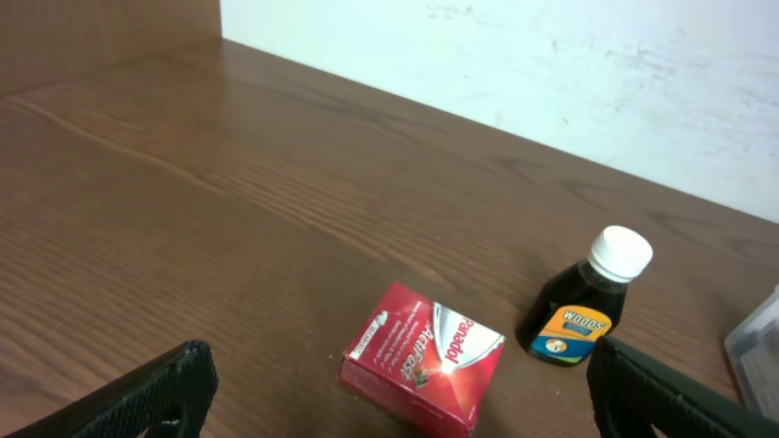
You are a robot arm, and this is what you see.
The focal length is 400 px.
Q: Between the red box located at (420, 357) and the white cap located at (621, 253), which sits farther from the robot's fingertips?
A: white cap
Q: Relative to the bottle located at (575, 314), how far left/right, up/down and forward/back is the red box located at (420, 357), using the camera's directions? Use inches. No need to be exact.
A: left 4, down 1, back 1
